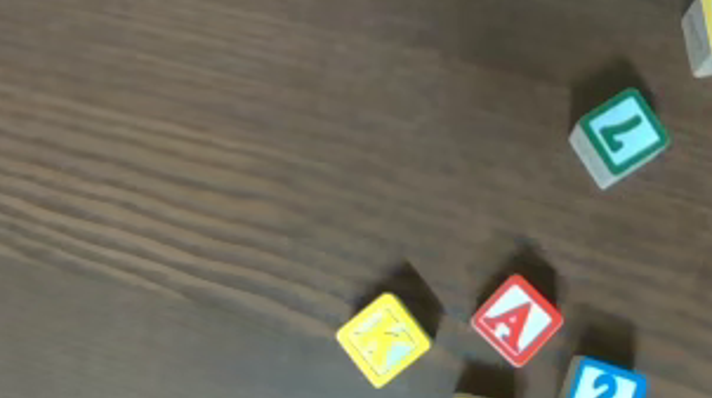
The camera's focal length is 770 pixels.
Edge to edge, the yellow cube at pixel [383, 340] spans 30 mm.
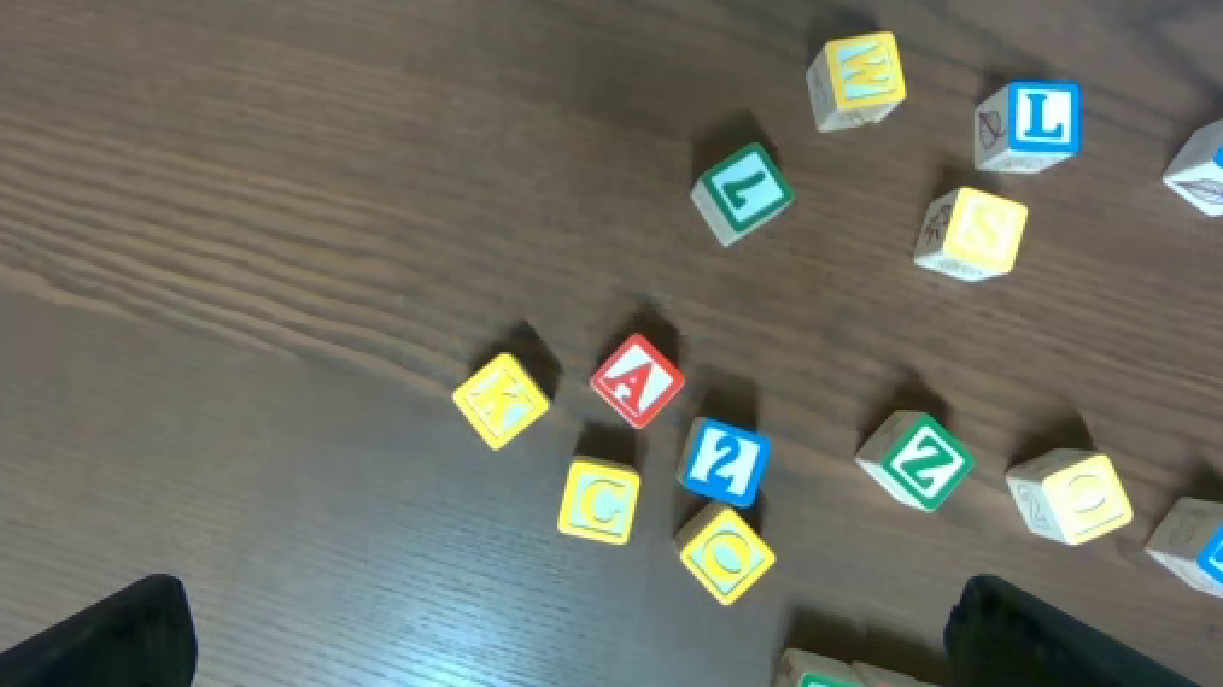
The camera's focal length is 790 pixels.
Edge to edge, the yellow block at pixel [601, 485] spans 29 mm.
